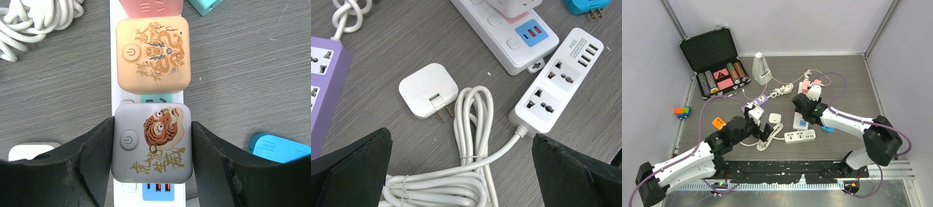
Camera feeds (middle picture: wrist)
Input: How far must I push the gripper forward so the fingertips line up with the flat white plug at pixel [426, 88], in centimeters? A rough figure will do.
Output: ~13 centimeters
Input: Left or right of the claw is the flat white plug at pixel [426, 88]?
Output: left
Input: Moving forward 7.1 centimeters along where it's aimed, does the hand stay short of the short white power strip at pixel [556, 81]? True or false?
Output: true
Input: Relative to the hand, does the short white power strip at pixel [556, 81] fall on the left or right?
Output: right
